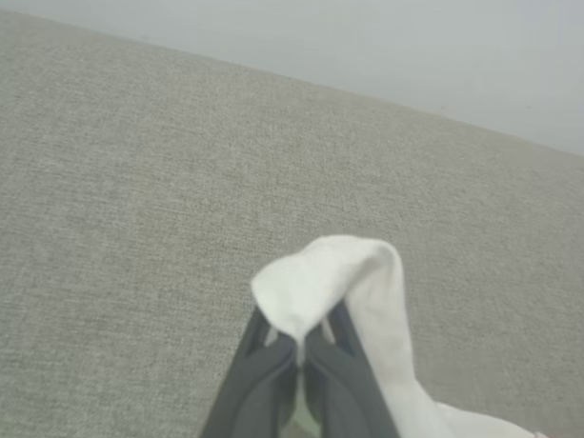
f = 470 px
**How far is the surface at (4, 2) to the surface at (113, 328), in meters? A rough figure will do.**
0.49m.

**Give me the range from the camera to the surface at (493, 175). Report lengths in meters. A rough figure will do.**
0.33m.

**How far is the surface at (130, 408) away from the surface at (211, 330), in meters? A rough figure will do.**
0.04m.

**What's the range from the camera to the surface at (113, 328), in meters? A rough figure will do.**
0.16m.

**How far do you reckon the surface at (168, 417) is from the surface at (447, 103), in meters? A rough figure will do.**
0.54m.

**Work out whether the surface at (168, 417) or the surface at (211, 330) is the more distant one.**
The surface at (211, 330).

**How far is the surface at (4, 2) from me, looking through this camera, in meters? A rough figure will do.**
0.50m.

